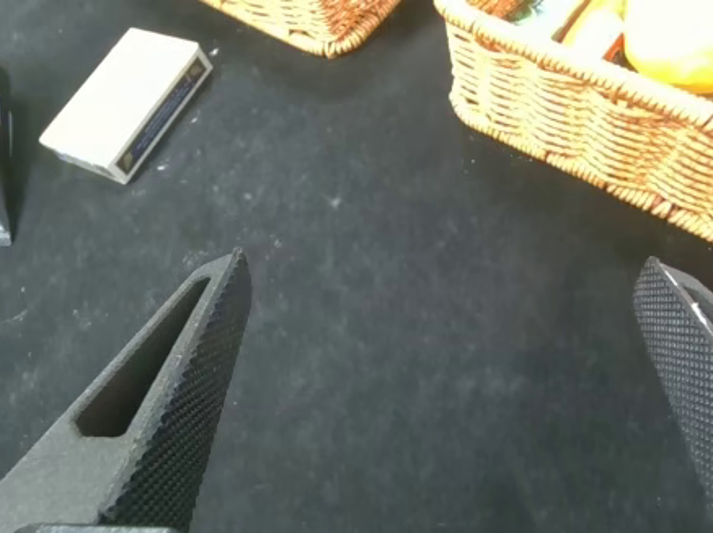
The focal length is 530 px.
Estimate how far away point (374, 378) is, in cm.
23.2
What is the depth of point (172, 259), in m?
0.279
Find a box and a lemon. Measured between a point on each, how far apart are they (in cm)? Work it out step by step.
Box: at (110, 124), depth ≈ 30.5 cm
Lemon: at (702, 43), depth ≈ 21.7 cm
Difference across the image ≈ 29.4 cm
Depth difference = 30.5 - 21.7 = 8.8 cm
Straight-line distance = √(difference across the image² + depth difference²) = √(29.4² + 8.8²) = 30.7 cm
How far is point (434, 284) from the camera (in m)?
0.245
